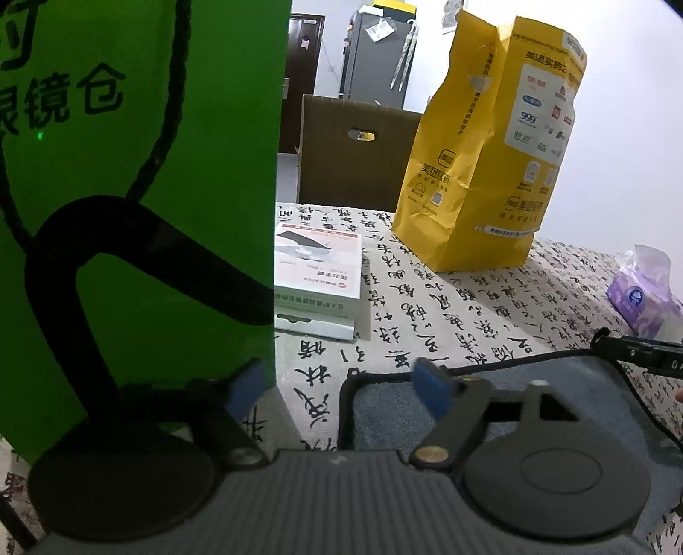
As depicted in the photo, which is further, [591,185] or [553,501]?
[591,185]

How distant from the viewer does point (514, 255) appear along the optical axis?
0.372m

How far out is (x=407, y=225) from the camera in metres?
0.386

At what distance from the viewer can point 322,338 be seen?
0.234 meters

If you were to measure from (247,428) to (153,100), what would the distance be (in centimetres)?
16.3

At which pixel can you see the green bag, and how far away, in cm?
[136,205], 9.1 cm

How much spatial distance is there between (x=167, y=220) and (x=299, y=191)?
90.3 centimetres

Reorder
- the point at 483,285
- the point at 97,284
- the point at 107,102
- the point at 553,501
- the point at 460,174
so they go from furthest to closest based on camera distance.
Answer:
the point at 483,285
the point at 460,174
the point at 97,284
the point at 107,102
the point at 553,501

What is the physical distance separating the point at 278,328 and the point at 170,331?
11.6cm

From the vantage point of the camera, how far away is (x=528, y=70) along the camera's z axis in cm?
21.7

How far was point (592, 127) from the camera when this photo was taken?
69.9 centimetres

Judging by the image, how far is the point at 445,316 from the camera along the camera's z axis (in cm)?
28.1

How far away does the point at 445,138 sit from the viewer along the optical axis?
0.316 metres

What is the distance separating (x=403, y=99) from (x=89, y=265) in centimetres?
295.0

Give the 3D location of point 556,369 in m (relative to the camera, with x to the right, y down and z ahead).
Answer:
(0.182, 0.071, 0.217)

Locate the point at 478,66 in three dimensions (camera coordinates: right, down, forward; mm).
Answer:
(148, -235, 259)

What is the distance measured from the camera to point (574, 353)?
0.237 metres

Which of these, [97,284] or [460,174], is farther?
[460,174]
